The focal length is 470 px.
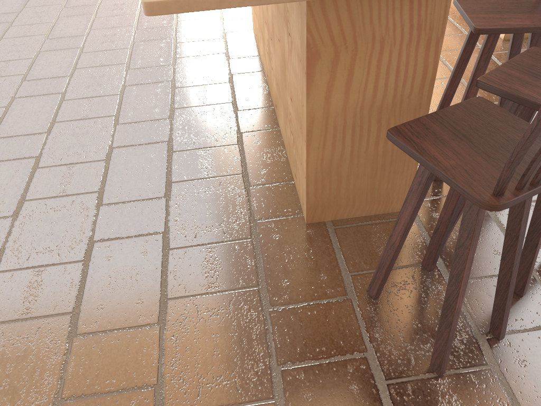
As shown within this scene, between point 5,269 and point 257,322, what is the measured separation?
1.26 meters

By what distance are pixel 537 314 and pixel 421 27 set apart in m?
1.24

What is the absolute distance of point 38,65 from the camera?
391cm

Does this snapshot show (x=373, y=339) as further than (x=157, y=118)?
No

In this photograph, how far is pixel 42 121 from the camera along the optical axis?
3.24 metres

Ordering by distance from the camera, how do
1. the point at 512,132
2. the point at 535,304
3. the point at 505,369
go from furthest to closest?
the point at 535,304 > the point at 505,369 > the point at 512,132

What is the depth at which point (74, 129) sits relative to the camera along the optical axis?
314cm

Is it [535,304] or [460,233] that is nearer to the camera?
[460,233]

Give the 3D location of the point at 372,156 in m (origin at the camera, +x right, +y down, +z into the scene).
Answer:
(0.46, -0.21, 2.14)

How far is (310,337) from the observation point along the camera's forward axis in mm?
1893

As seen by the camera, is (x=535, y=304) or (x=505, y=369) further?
(x=535, y=304)

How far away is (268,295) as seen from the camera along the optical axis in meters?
2.06

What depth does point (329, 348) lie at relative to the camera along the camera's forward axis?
1853 millimetres

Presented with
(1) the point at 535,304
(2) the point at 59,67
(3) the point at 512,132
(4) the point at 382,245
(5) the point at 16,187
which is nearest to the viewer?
(3) the point at 512,132

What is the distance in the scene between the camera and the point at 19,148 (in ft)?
9.88

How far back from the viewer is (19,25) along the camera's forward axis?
182 inches

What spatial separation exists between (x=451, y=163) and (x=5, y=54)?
4150mm

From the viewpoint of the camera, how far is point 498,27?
197 centimetres

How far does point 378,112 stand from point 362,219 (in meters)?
0.61

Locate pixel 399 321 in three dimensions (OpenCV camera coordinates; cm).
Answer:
(53, 49, 193)

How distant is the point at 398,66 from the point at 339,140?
1.28 ft

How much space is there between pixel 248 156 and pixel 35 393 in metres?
1.63

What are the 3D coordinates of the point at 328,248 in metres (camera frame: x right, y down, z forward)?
(0.28, 0.22, 2.24)
